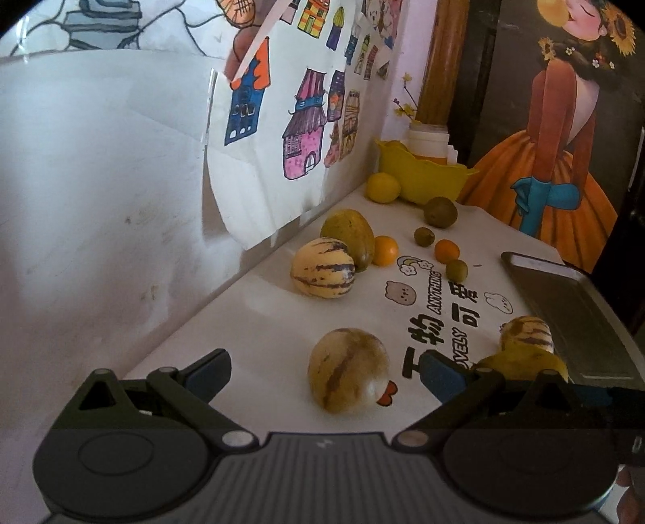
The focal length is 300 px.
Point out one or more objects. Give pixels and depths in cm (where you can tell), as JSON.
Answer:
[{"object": "pale striped melon", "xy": [348, 371], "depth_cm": 14.8}, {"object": "green-brown fruit", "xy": [348, 236]}, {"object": "yellow bowl", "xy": [419, 178], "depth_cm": 49.5}]

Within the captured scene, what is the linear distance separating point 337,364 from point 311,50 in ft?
0.82

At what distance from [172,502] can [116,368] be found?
5.81 inches

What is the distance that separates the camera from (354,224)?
28.3 centimetres

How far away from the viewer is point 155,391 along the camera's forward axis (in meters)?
0.07

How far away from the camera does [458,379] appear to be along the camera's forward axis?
0.339 feet

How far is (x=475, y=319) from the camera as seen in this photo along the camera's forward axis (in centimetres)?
27.2

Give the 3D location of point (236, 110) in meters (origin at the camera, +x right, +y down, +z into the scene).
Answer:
(-0.058, -0.112, 0.169)

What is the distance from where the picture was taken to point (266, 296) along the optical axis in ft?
0.79

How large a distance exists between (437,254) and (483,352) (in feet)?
0.54

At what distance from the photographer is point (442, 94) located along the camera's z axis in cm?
54.5

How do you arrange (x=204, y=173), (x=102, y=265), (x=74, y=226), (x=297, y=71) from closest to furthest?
(x=74, y=226)
(x=102, y=265)
(x=204, y=173)
(x=297, y=71)

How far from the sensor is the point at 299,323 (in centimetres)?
22.2

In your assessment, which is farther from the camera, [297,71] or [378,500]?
[297,71]

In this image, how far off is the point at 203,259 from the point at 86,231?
4.03 inches

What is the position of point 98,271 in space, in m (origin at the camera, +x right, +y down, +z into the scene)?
(-0.113, -0.004, 0.118)

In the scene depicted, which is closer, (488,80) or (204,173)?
(204,173)

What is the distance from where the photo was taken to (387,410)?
0.17 meters
